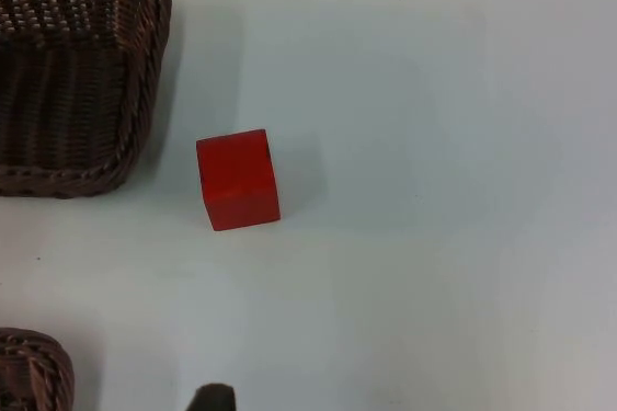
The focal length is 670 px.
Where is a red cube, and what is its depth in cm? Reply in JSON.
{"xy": [238, 181], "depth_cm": 44.3}
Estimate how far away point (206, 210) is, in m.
0.492
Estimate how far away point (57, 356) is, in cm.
38.4
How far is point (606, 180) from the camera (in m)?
0.474
